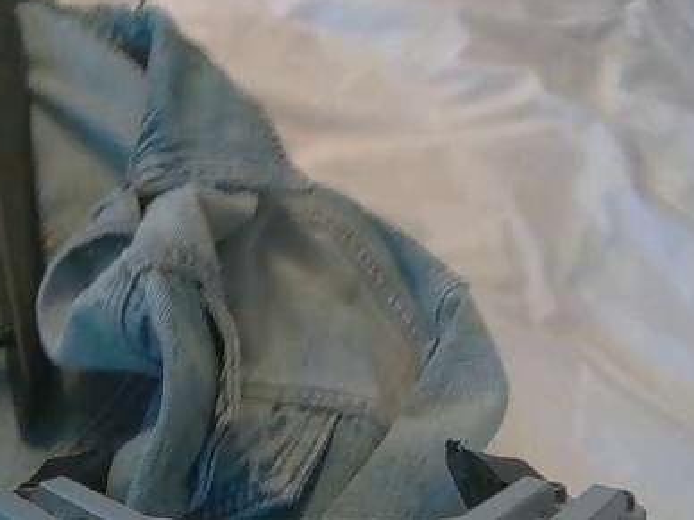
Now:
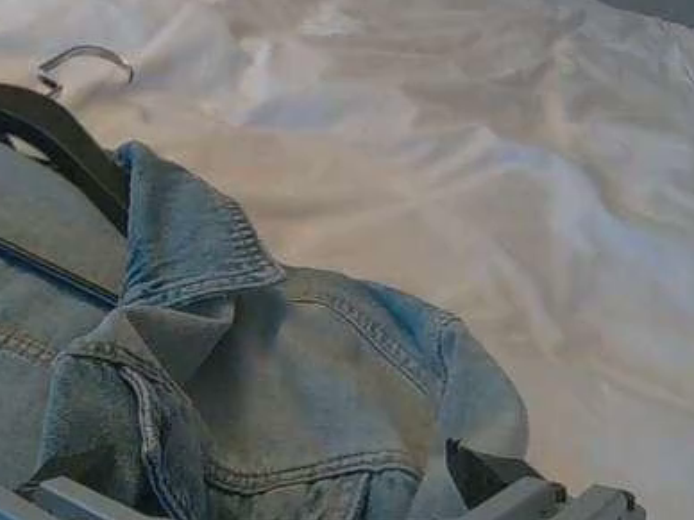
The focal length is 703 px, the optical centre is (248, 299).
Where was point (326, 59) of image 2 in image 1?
out of view
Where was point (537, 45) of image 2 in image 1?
[610, 0]
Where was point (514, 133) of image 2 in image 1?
[562, 88]
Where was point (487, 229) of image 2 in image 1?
[509, 183]
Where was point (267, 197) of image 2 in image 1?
[290, 101]
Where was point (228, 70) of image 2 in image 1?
out of view
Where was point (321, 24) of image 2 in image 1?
out of view
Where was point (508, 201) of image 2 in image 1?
[538, 158]
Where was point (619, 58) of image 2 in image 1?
[691, 33]
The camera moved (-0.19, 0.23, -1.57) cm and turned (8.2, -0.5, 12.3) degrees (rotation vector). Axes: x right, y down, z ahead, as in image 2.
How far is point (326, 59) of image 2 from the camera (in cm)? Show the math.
Same point in image 1: out of view, so can't triangulate
Depth ≈ 62.9 cm
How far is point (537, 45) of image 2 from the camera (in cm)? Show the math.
Same point in image 1: (610, 0)
Lens distortion: small
With the camera's turn undone = (610, 0) rotated by (-8.2, 0.5, -12.3) degrees = (540, 45)
Disparity in x = 540 - 537 = 3 px, too small to triangulate
Depth ≈ 94.0 cm
